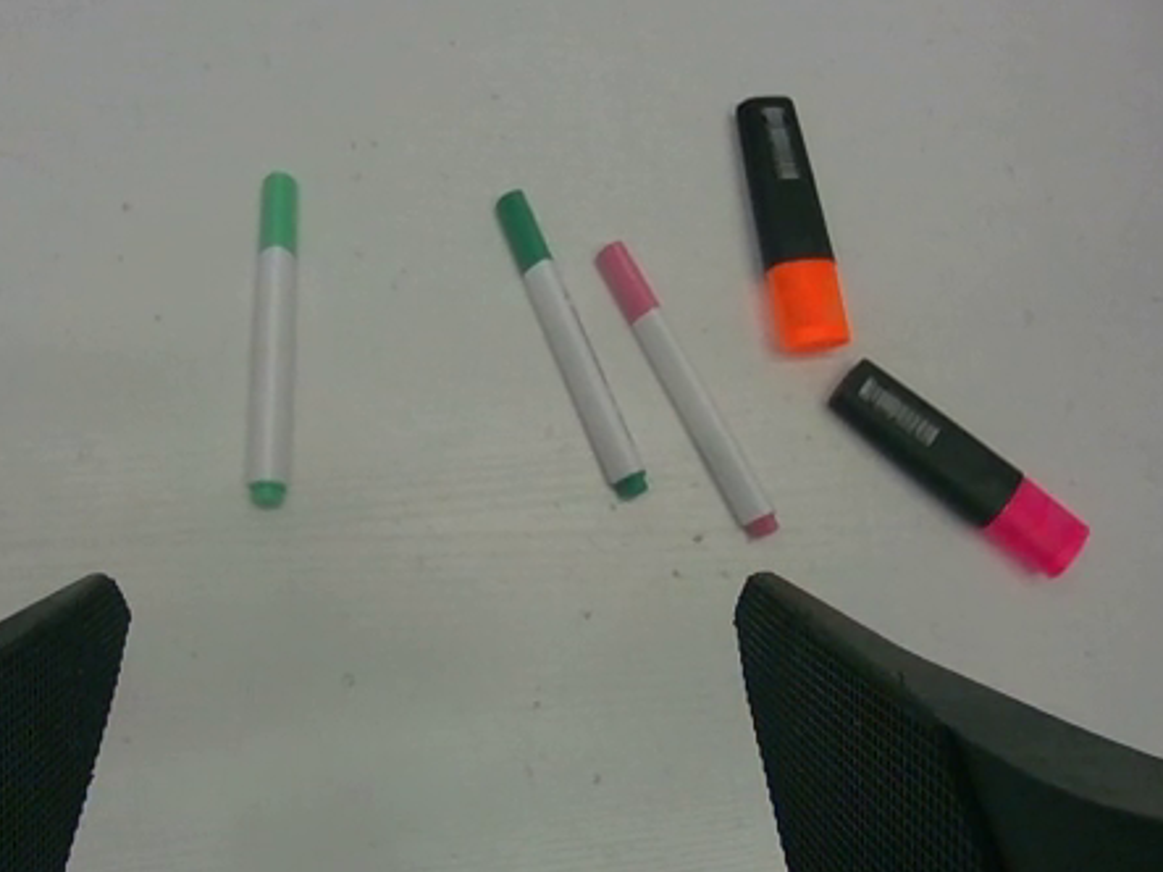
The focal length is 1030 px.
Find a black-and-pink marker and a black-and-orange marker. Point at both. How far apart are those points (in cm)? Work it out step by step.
Black-and-pink marker: pixel (975, 484), depth ~ 37.4 cm
Black-and-orange marker: pixel (802, 274), depth ~ 38.4 cm
Offset across the image ~ 10.0 cm
Depth offset = 38.4 - 37.4 = 1.0 cm
Total distance = sqrt(offset across the image**2 + depth offset**2) = sqrt(10.0**2 + 1.0**2) = 10.0 cm
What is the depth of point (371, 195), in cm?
38.6
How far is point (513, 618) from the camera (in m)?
0.358
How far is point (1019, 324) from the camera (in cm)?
40.9
